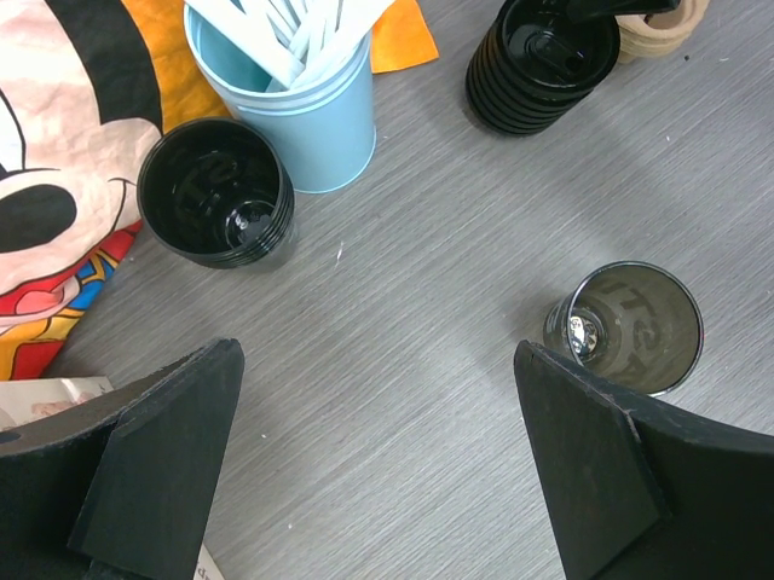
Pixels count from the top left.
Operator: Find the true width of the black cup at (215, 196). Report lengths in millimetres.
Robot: About 93 millimeters, judging by the image.
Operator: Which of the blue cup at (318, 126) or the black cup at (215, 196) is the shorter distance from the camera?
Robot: The blue cup, it seems.
